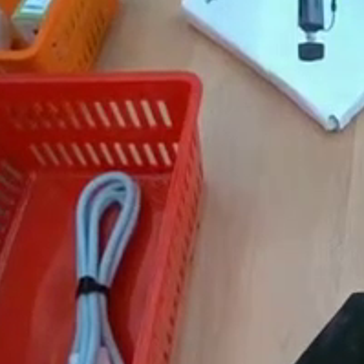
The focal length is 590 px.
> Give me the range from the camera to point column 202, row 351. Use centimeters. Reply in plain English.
Point column 202, row 351 is at a depth of 22.8cm.
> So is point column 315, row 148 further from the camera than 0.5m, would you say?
No
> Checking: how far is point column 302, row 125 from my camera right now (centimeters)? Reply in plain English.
Looking through the camera, point column 302, row 125 is about 27.6cm away.
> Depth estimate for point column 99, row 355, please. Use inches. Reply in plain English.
Point column 99, row 355 is at a depth of 8.8in.
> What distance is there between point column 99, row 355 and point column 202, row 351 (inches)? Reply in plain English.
Measured in 3D, the distance from point column 99, row 355 to point column 202, row 351 is 1.5in.
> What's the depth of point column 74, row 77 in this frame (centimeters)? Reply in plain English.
In camera coordinates, point column 74, row 77 has a depth of 25.1cm.
